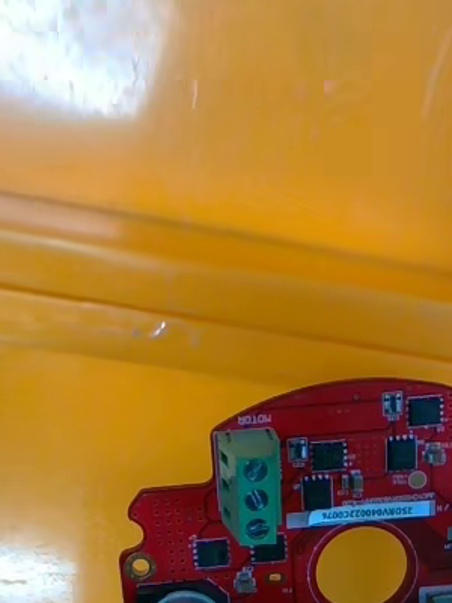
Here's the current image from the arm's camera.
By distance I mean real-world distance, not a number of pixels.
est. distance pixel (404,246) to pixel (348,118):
5cm.
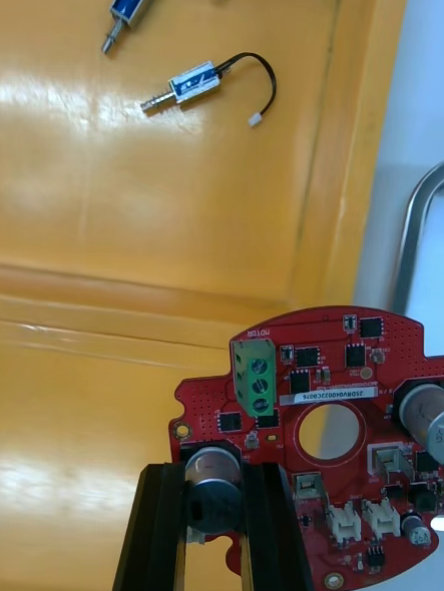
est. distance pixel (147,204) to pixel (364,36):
16cm.
